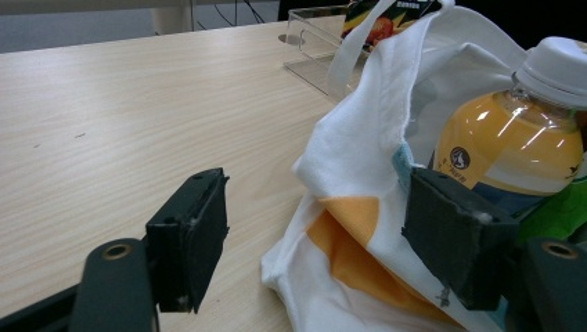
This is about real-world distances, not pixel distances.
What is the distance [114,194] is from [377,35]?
0.390 metres

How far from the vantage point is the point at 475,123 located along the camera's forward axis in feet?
0.476

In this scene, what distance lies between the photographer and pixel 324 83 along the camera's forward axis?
1.400ft

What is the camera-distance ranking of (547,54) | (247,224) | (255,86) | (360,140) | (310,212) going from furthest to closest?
(255,86) > (247,224) > (310,212) > (360,140) > (547,54)

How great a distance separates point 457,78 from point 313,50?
0.241 metres

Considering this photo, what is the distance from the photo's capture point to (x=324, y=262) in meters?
0.199

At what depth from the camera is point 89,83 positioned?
13.49 inches

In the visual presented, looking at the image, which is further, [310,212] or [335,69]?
[335,69]

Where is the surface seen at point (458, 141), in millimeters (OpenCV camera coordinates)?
(83, -12, 150)

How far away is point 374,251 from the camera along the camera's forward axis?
0.160 meters

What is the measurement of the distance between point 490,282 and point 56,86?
1.373 ft

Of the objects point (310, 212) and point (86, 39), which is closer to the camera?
point (310, 212)

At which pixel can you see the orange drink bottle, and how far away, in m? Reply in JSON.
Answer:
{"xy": [511, 139], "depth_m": 0.132}

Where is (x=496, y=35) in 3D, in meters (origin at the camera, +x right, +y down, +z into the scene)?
(0.174, -0.113, 0.256)

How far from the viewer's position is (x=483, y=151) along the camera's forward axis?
5.48 inches

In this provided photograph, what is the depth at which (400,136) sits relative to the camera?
132 mm

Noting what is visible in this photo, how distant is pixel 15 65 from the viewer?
0.346m

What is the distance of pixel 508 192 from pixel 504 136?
2.7 centimetres
